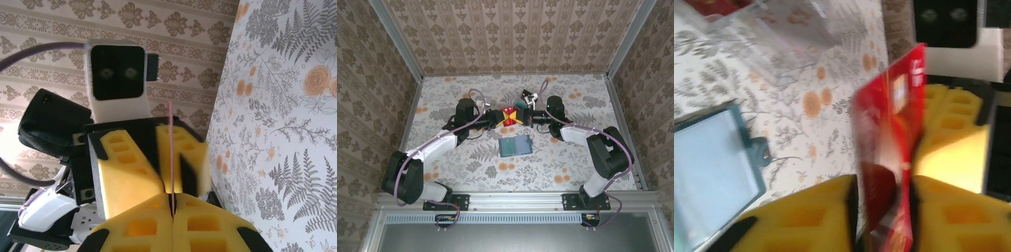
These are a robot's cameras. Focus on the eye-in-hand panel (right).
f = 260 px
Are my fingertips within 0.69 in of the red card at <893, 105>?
Nope.

